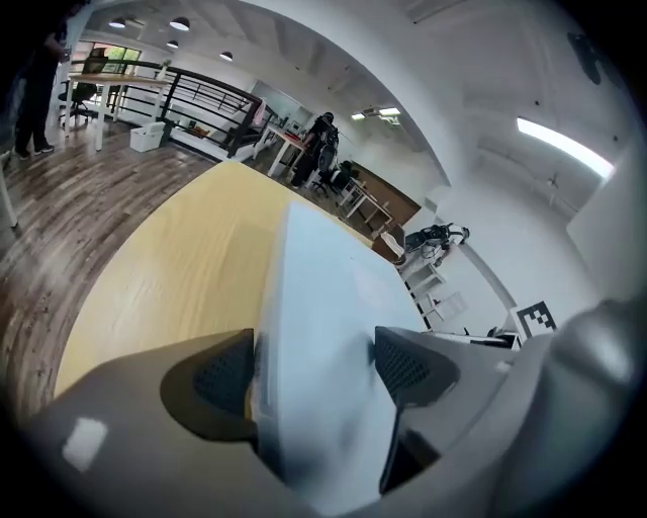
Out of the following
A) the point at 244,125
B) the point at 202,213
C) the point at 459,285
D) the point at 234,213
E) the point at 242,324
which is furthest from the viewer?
the point at 459,285

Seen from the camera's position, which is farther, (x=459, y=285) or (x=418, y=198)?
(x=418, y=198)

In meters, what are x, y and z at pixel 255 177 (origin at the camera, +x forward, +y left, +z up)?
(0.314, 0.152, 0.184)

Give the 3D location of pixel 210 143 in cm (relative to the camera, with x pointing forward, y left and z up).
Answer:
(179.9, 178.2, 184.1)

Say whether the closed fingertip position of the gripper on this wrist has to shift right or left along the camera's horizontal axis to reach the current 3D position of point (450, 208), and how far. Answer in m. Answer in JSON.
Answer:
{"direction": "right", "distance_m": 2.749}

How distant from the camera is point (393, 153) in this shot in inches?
184.88

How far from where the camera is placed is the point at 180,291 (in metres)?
0.11

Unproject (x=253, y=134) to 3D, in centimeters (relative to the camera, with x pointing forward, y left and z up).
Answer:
(232.1, 130.2, 236.4)

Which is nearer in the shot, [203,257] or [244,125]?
[203,257]

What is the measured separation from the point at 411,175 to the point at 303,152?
3401 millimetres

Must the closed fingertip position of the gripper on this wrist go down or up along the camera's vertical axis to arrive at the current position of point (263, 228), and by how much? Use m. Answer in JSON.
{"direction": "up", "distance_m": 0.099}

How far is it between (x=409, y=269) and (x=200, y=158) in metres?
3.69

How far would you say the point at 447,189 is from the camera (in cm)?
258.6

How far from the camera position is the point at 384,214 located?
4.43 meters

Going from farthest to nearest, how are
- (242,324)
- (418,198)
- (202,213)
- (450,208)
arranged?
(418,198) → (450,208) → (202,213) → (242,324)

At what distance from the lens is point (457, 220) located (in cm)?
244.7

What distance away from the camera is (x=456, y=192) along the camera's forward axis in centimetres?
250.2

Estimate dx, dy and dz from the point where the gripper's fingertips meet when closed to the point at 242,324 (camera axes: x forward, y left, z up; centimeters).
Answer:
(2.0, 8.4, -1.2)

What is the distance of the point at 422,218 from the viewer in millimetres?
3105

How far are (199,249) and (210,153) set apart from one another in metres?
2.52

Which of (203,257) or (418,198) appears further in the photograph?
(418,198)

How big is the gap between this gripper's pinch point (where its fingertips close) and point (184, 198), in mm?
235

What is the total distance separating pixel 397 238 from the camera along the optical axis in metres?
1.44

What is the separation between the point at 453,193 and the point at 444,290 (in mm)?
2082

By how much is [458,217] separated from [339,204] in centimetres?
306.0

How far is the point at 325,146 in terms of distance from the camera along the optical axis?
7.485ft

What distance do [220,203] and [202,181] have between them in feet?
0.18
